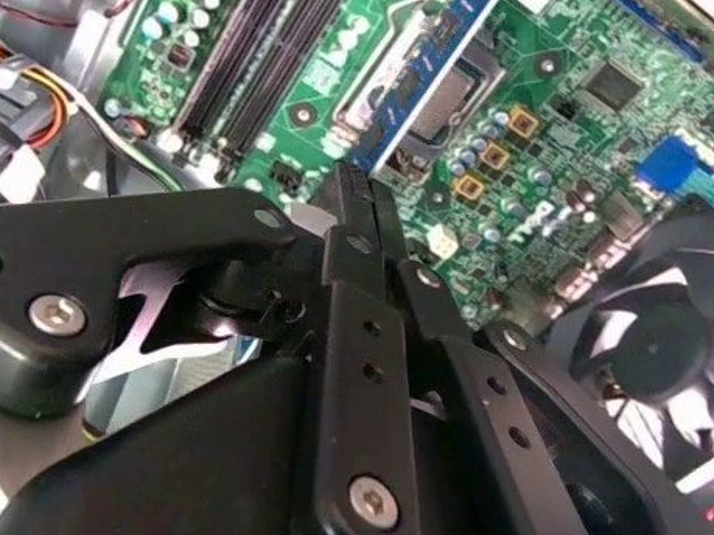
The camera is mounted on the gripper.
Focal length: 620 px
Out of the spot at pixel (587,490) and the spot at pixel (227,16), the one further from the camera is the spot at pixel (227,16).
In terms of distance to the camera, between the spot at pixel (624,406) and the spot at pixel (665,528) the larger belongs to the spot at pixel (624,406).
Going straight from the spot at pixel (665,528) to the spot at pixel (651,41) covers 0.226 meters.
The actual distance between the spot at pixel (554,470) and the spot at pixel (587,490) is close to 0.022 meters.
